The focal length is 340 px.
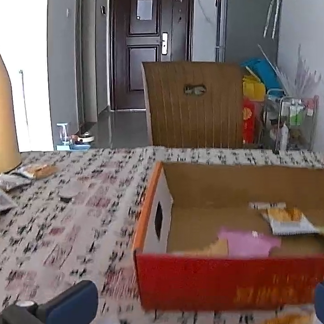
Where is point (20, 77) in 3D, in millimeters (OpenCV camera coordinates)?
(-1204, -730, 2644)

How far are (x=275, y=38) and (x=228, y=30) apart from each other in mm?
440

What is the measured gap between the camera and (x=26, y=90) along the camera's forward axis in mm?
2686

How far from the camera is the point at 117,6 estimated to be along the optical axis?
444.8 centimetres

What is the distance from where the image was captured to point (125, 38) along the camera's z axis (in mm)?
4590

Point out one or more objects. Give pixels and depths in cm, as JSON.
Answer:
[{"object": "pink packet", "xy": [247, 241], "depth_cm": 36.3}, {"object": "open red cardboard box", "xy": [285, 281], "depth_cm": 27.1}]

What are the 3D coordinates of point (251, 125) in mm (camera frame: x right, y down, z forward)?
(531, -222, 1981)

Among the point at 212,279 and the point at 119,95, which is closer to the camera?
the point at 212,279

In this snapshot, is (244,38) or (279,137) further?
(244,38)

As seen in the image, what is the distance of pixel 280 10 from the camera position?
278.2 cm

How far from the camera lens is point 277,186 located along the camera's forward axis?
47.8 cm

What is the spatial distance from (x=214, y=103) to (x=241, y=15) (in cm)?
199.9

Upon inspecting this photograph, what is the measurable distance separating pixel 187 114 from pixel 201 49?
3641 millimetres

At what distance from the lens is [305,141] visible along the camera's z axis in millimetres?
2116

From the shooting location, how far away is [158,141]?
4.124 feet

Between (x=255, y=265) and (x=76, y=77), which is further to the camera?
(x=76, y=77)

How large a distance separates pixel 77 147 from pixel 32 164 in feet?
7.314

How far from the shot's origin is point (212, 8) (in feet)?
14.347
